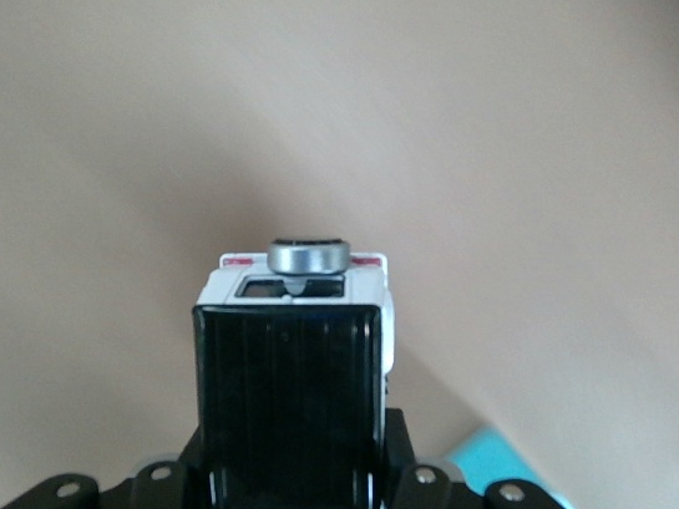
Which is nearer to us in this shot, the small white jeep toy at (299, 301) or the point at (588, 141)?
The small white jeep toy at (299, 301).
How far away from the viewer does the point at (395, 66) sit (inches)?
13.2 in.
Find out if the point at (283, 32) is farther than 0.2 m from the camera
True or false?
True.
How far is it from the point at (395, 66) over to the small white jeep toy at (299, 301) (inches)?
10.5 in.
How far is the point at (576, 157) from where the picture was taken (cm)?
36.2 cm.
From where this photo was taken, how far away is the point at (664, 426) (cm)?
42.2 cm.
